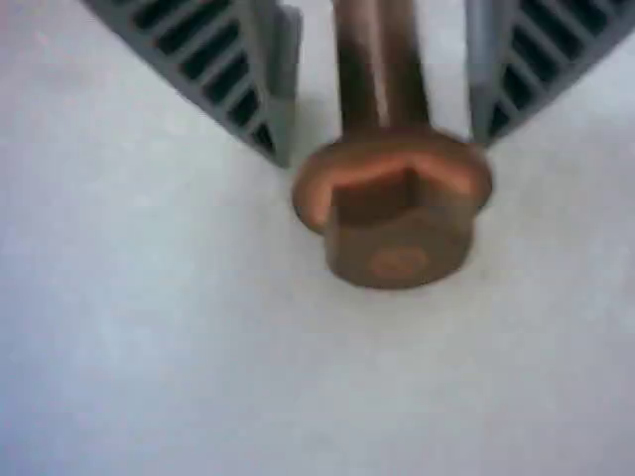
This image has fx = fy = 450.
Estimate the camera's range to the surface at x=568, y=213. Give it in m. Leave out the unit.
0.119
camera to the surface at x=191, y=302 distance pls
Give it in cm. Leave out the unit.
13.6
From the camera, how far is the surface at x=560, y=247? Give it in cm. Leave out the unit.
12.4
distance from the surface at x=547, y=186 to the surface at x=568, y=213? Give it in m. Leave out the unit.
0.011
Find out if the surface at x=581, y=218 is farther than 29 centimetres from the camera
No.
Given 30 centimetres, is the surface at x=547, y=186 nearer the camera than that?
Yes.
